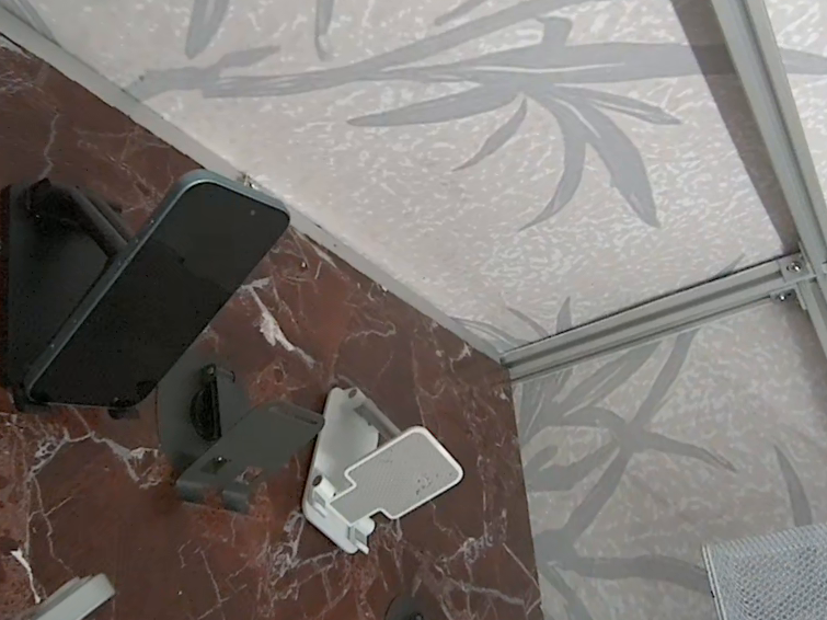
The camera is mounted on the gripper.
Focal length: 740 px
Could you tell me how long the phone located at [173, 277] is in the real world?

15 centimetres.

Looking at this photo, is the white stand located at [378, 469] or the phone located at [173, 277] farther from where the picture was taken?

The white stand.

